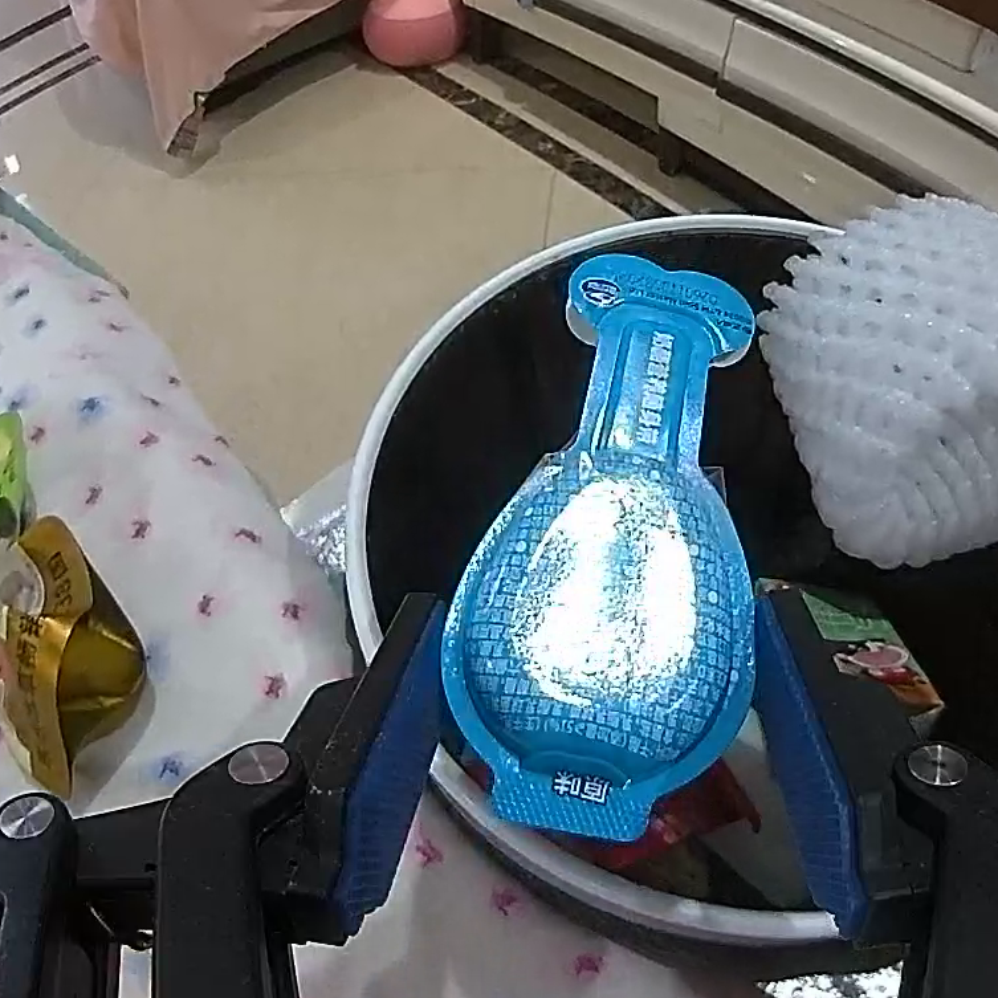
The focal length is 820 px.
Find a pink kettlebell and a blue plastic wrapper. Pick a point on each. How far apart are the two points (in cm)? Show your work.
Pink kettlebell: pixel (418, 15), depth ≈ 122.0 cm
Blue plastic wrapper: pixel (602, 607), depth ≈ 10.8 cm
Difference across the image ≈ 73.0 cm
Depth difference = 122.0 - 10.8 = 111.2 cm
Straight-line distance = √(difference across the image² + depth difference²) = √(73.0² + 111.2²) = 133.0 cm
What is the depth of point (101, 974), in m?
0.056
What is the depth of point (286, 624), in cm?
19.1
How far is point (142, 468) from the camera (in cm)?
21.9
